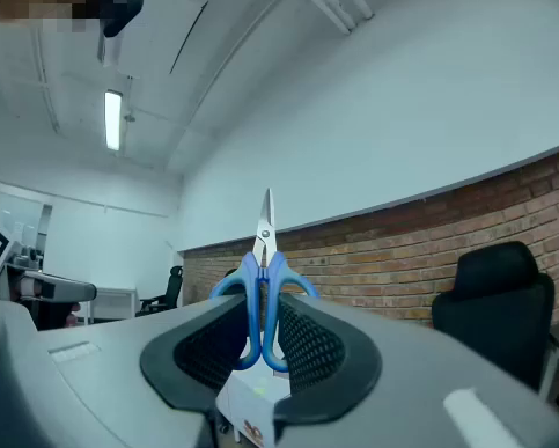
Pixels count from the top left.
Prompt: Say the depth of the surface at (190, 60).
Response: 132.0 cm

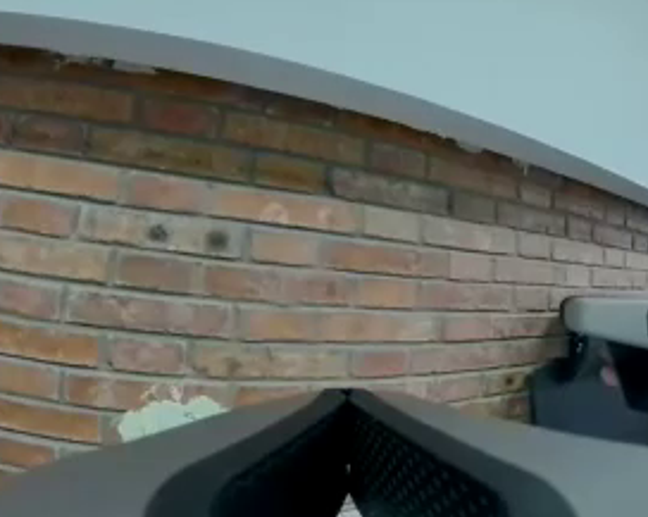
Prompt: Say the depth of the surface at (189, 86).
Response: 48.7 cm

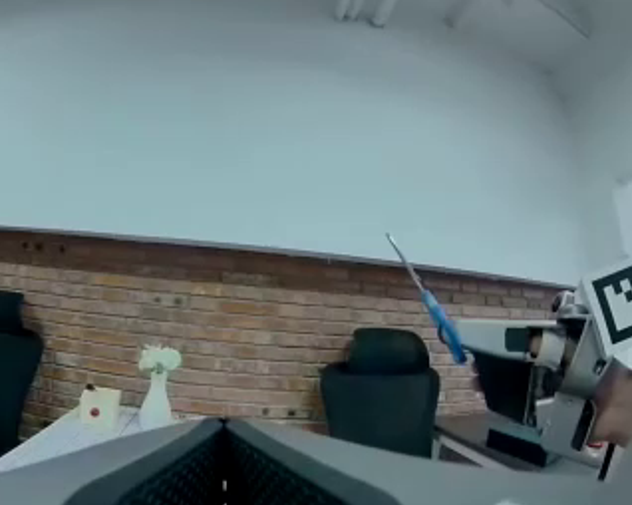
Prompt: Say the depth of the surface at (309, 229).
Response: 116.2 cm

